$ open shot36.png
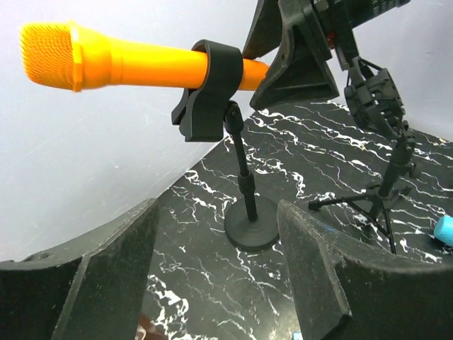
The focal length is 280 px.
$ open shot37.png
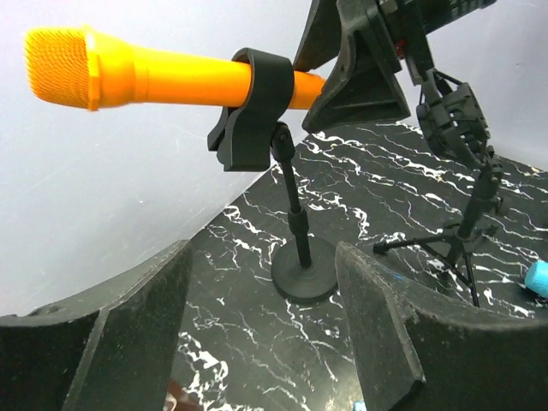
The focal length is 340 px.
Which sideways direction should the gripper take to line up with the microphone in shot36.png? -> left
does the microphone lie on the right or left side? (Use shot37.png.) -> left
